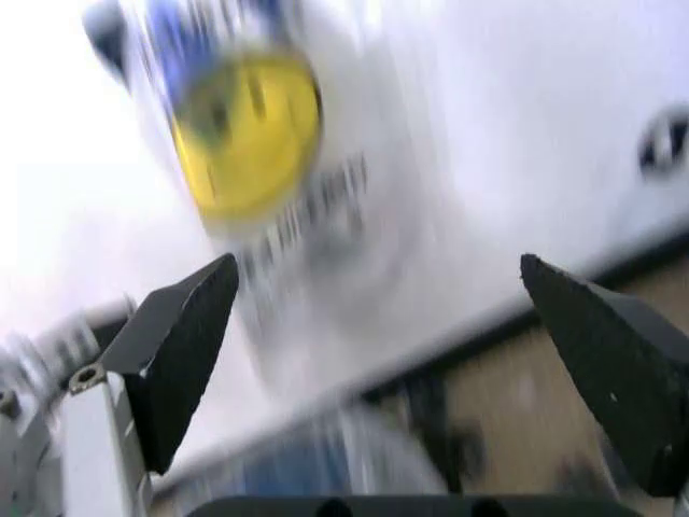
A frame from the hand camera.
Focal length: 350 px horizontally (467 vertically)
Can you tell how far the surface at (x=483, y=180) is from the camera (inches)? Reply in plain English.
The surface at (x=483, y=180) appears at a camera distance of 16.1 in.
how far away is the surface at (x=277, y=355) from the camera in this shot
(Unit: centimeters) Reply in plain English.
Looking through the camera, the surface at (x=277, y=355) is about 52.3 cm away.
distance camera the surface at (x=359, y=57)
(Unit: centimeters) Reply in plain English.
From the viewpoint of this photo, the surface at (x=359, y=57) is 33.2 cm away.
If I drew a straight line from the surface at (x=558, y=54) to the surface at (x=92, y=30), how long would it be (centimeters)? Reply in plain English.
The real-world distance between the surface at (x=558, y=54) and the surface at (x=92, y=30) is approximately 48.0 cm.
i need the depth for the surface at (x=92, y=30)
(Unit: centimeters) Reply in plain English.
The surface at (x=92, y=30) sits 35.4 cm from the camera.
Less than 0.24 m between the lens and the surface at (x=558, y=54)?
no
